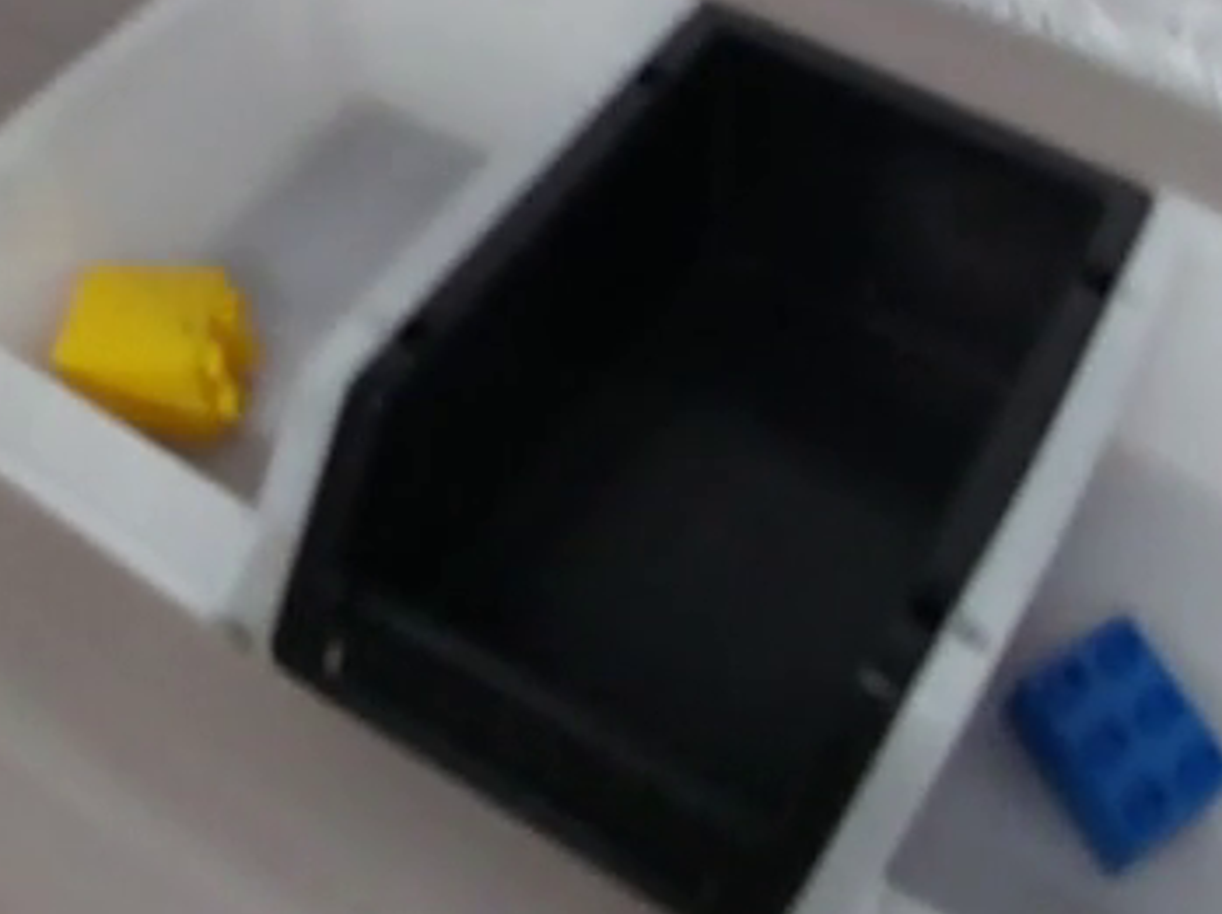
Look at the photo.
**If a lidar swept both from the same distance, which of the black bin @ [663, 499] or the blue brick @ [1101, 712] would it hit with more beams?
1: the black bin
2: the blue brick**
1

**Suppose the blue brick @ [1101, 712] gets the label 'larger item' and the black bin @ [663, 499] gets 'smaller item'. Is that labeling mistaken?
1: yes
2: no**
1

